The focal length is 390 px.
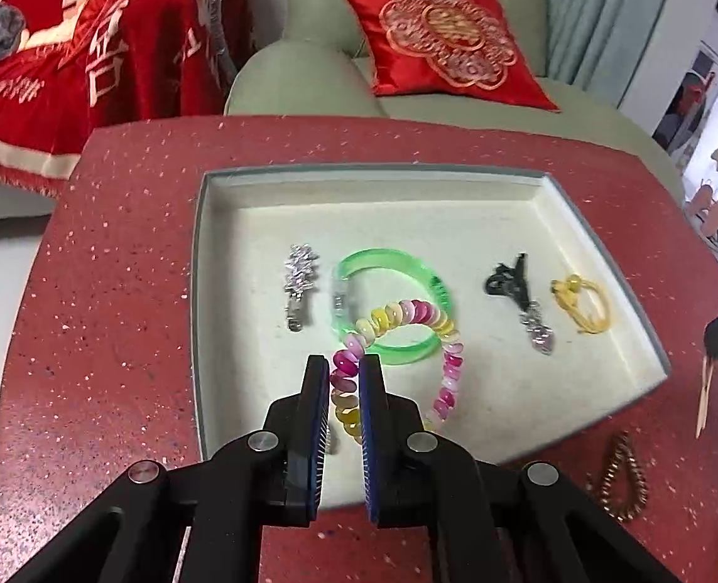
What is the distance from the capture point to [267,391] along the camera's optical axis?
7.64 inches

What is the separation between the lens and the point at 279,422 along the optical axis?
9.0cm

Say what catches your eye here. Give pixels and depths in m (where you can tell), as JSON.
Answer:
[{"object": "red speckled table", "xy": [120, 309], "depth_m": 0.207}, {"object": "green bangle", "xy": [384, 302]}, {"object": "white tray", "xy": [508, 402], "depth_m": 0.211}, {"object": "pastel bead bracelet", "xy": [444, 339]}, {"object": "brown bead bracelet", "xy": [622, 477]}, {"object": "yellow cord bracelet", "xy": [585, 305]}]

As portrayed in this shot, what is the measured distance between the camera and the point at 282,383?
198 mm

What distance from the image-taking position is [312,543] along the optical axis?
0.508 feet

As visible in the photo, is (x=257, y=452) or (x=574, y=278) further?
(x=574, y=278)

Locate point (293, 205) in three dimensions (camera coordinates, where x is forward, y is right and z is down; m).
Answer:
(0.275, -0.048, -0.062)

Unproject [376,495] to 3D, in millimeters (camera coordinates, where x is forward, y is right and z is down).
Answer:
(70, 4, 41)

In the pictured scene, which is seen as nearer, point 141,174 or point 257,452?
point 257,452

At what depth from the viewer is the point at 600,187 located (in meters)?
0.39

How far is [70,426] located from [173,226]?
0.508 feet

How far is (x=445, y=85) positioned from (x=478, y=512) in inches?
28.57

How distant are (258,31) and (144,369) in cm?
140.5

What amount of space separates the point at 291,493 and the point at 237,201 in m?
0.23

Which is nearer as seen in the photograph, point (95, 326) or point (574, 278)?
point (95, 326)

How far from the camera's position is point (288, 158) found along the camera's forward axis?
31.9 cm

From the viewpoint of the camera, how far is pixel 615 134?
0.69 metres

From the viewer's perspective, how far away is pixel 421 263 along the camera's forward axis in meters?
0.24
